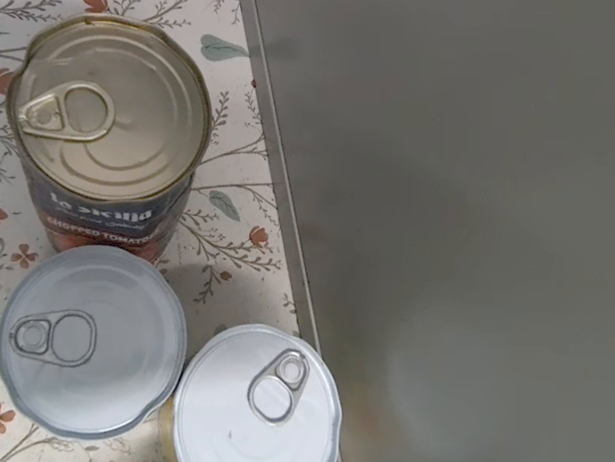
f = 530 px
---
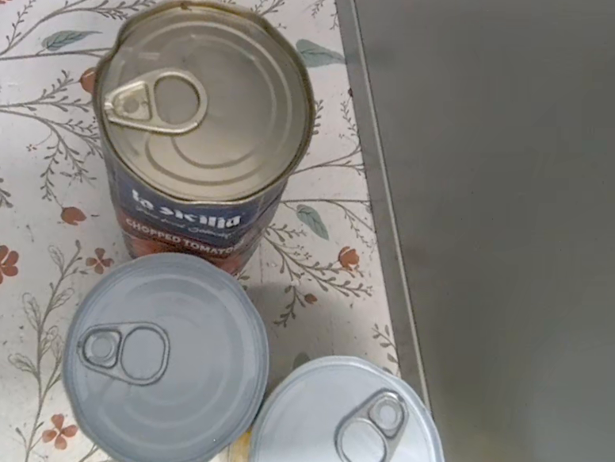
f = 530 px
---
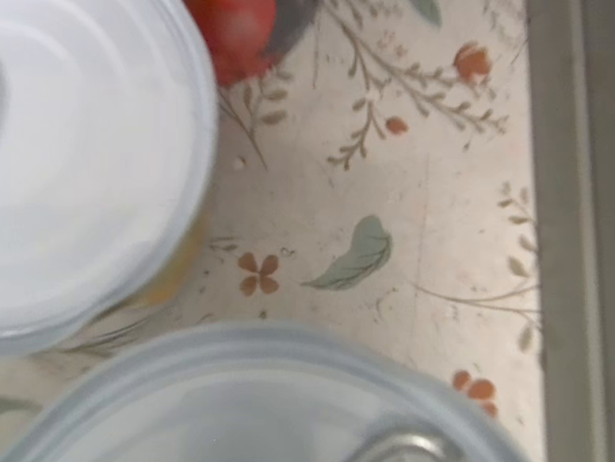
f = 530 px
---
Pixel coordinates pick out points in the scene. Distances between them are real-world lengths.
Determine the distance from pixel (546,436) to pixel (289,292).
About 8.2 cm apart.

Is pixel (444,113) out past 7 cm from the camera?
Yes.

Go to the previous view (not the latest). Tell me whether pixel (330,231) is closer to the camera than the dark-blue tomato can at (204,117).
No.

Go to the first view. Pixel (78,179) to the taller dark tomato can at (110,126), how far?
Best guess: 2.2 cm.

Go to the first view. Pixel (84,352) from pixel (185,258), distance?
9.6 cm or so.

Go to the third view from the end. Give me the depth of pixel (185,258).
29.6 cm from the camera.

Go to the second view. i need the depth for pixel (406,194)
Somewhere near 26.9 cm.

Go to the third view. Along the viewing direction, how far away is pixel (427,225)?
Estimated at 16.0 cm.

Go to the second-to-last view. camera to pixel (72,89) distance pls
28.0 cm.

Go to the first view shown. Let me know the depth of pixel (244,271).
Roughly 30.7 cm from the viewpoint.

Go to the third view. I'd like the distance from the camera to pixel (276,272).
Somewhere near 15.0 cm.

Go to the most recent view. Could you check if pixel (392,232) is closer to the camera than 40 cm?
Yes.

